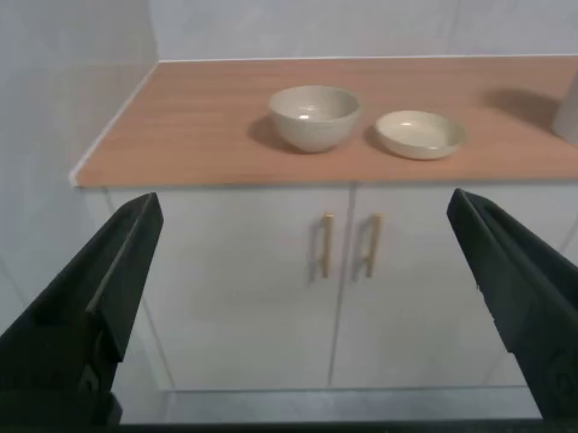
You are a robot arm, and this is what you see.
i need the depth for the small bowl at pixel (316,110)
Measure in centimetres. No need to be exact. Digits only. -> 65
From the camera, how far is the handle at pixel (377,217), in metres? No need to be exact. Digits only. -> 0.63
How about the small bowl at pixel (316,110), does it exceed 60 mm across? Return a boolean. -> True
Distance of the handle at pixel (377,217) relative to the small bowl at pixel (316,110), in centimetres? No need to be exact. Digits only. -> 20
